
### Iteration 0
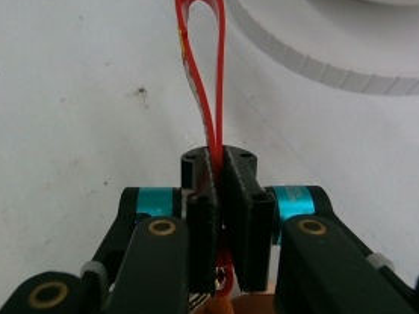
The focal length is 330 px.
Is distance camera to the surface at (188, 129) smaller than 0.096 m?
No
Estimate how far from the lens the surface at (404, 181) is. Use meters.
0.151 m

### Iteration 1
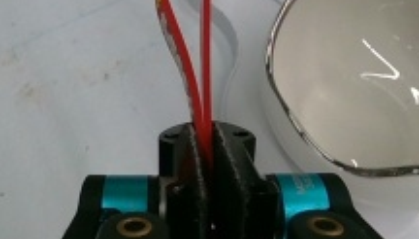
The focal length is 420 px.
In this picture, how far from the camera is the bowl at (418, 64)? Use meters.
0.261 m
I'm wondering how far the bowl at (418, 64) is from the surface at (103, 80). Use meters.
0.196 m

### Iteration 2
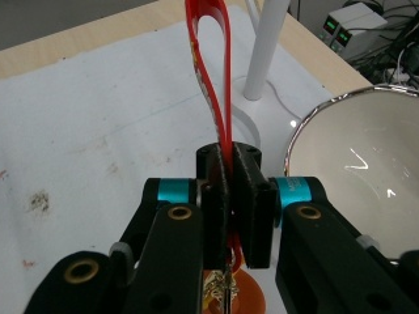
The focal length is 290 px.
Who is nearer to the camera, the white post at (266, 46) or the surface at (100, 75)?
The white post at (266, 46)
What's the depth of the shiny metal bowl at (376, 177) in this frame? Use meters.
0.249 m
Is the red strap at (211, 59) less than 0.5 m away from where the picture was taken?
Yes
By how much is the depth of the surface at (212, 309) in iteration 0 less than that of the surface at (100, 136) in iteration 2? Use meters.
0.199 m

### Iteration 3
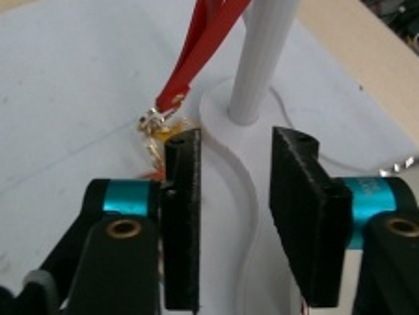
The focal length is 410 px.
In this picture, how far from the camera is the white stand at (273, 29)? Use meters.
0.183 m
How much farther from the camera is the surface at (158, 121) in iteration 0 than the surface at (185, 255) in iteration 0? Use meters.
0.103 m
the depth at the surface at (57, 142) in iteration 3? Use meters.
0.259 m
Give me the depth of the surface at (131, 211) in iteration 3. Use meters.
0.082 m
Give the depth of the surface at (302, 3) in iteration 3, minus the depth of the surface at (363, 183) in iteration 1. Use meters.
0.142 m
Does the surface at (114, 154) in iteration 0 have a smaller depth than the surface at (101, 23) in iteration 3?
Yes
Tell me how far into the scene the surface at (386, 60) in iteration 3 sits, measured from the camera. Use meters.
0.318 m
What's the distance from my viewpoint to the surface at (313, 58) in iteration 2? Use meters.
0.387 m
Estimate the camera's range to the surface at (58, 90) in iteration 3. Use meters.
0.276 m
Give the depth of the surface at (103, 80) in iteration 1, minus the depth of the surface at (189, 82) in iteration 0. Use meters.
0.132 m
